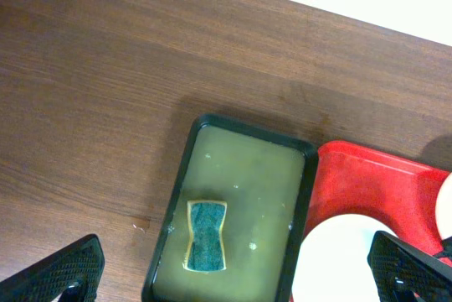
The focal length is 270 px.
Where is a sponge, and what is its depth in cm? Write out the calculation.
Location: (207, 210)
Edge pixels: (205, 272), (206, 200)
Apparent size = sqrt((206 - 205)^2 + (272 - 200)^2) = 72 px
True size ≈ 9.3 cm
Depth = focal length * true size / apparent size = 270 * 9.3 / 72 = 34.9 cm
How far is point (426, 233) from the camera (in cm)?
43.2
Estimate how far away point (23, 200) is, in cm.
37.4
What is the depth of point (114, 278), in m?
0.371
